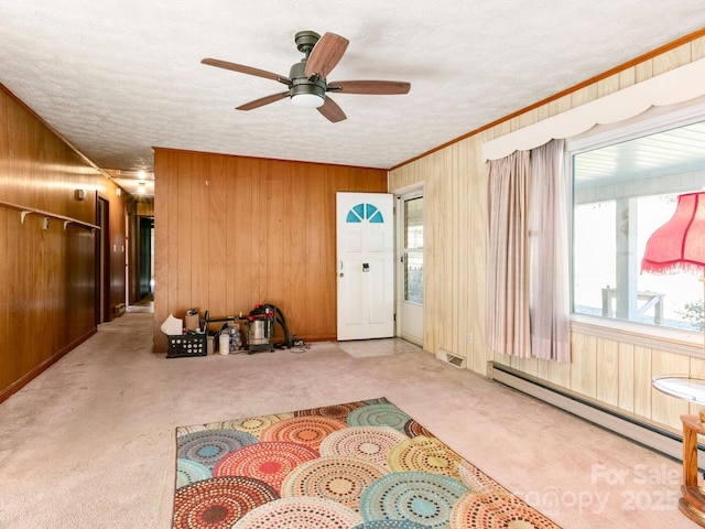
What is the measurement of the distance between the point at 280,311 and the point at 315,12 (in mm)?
3762

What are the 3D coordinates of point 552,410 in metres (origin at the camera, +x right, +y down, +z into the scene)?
(1.52, 1.11, 3.04)

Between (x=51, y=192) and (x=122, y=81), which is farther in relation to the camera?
(x=51, y=192)

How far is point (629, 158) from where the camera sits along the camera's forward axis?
2.75 metres

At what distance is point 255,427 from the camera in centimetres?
275

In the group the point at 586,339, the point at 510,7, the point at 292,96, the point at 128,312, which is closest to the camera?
the point at 510,7

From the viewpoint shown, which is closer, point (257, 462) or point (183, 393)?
point (257, 462)

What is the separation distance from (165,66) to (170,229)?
8.35 feet

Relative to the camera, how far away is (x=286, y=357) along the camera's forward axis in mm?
4672

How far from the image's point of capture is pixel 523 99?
3268 mm

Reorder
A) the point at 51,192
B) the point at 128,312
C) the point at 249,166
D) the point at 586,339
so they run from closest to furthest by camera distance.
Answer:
1. the point at 586,339
2. the point at 51,192
3. the point at 249,166
4. the point at 128,312

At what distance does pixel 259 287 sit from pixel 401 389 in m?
2.56

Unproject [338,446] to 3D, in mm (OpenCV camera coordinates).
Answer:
(-85, 1122, 2463)

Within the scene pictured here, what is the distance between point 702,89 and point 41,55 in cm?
399

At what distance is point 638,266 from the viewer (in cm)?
268

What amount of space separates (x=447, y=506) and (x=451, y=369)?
2.33m

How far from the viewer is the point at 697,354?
227cm

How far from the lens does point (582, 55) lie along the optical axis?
2553mm

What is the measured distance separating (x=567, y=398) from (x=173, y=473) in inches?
106

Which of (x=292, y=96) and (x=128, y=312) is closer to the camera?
(x=292, y=96)

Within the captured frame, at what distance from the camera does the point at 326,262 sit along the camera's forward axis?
5.61 metres

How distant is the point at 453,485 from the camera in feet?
6.77

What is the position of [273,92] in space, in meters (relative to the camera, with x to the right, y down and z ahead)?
(-0.62, -1.36, 3.16)
